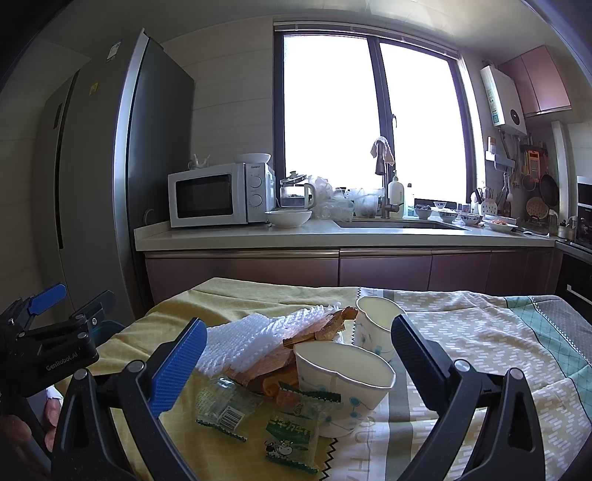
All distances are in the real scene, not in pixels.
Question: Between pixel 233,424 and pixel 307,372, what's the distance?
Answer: Close to 8.4 centimeters.

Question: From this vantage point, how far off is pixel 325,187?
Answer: It's roughly 119.5 centimeters from the lens.

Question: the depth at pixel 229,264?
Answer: 72.6 centimeters or so.

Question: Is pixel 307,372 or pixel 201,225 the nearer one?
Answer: Pixel 307,372, by the look of it.

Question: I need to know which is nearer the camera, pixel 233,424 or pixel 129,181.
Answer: Pixel 233,424 is nearer the lens.

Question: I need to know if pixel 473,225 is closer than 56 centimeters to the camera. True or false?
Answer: False.

